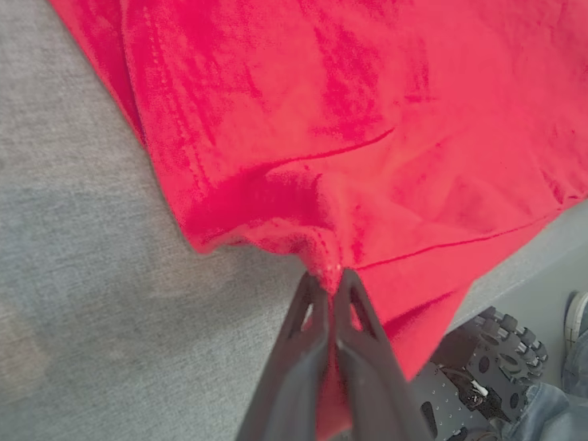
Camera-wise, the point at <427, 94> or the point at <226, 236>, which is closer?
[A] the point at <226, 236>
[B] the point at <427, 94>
A
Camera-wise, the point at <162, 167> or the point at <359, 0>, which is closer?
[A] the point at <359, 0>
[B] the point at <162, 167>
B
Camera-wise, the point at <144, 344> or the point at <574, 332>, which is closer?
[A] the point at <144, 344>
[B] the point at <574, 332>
A
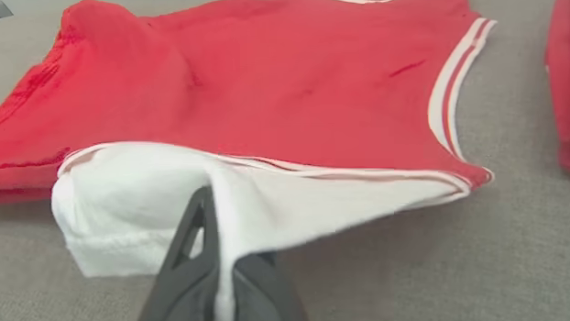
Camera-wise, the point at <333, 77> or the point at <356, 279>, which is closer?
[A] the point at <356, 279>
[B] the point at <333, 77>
A
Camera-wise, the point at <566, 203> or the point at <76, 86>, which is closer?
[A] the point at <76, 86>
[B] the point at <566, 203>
B
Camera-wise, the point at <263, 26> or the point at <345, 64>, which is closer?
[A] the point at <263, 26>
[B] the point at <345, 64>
B
